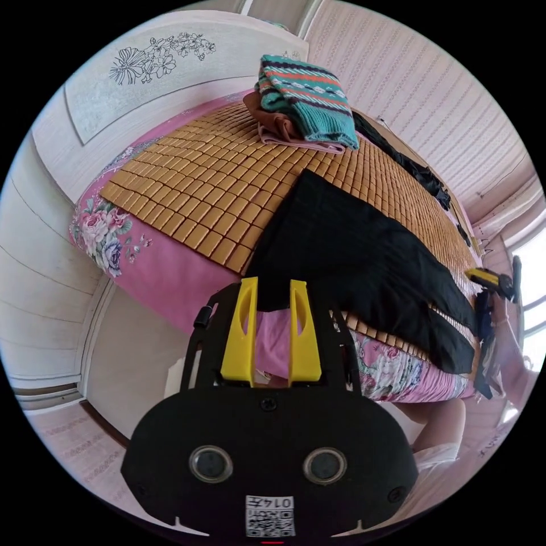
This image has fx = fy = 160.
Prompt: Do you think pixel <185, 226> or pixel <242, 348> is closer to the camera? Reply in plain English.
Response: Pixel <242, 348>, by the look of it.

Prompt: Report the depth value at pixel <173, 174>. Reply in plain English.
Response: Close to 0.207 m.

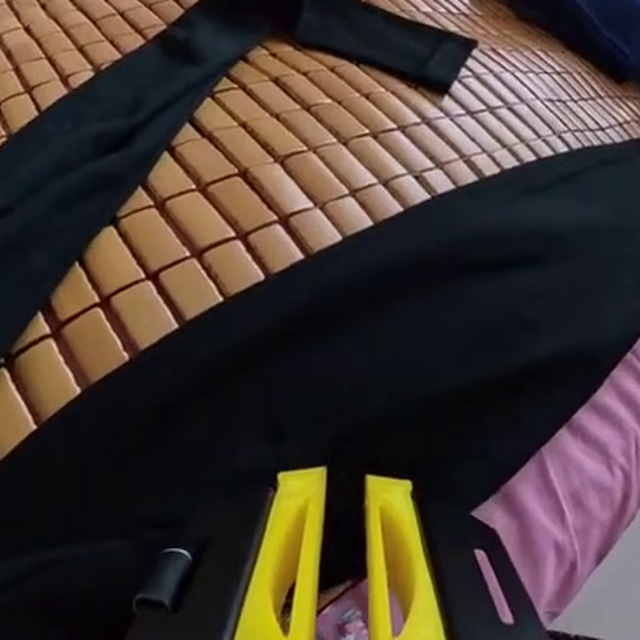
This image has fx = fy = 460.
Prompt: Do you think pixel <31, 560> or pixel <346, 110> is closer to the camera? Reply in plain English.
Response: Pixel <31, 560>, by the look of it.

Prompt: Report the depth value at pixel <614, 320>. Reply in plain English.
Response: Close to 0.245 m.

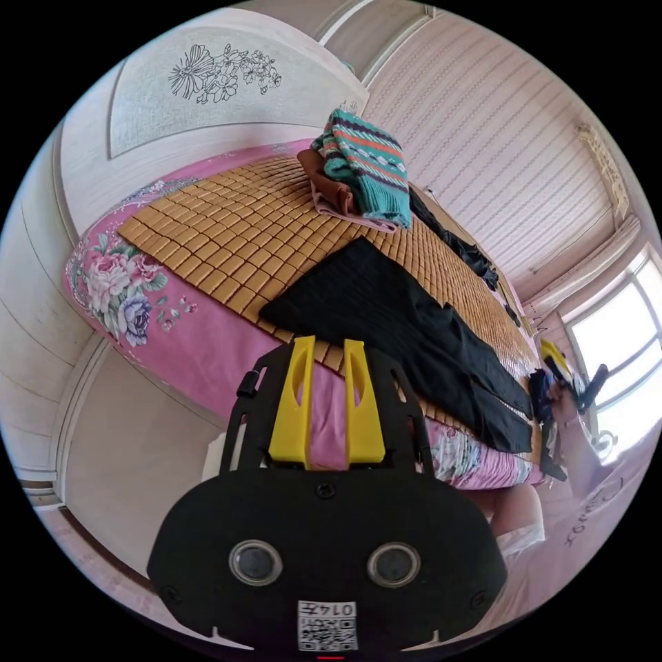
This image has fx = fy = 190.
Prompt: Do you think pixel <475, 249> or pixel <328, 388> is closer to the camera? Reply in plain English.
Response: Pixel <328, 388>, by the look of it.

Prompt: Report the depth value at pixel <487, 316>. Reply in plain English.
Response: Close to 0.573 m.

